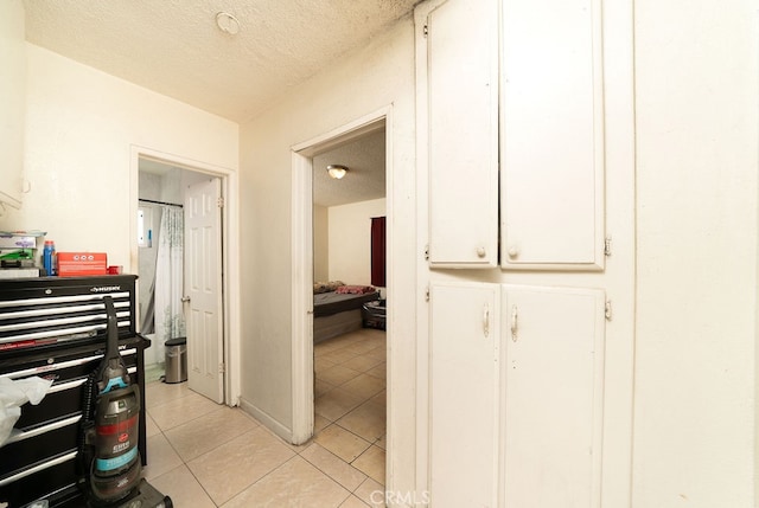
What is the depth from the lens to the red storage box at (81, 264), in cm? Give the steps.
Edges: (56, 264), (107, 264)
Real size across the view: about 29.0 cm
Apparent size = 107 - 56 = 51 px
Focal length: about 270 px
Distance from the camera = focal length * real size / apparent size = 270 * 29.0 / 51 = 153.5 cm
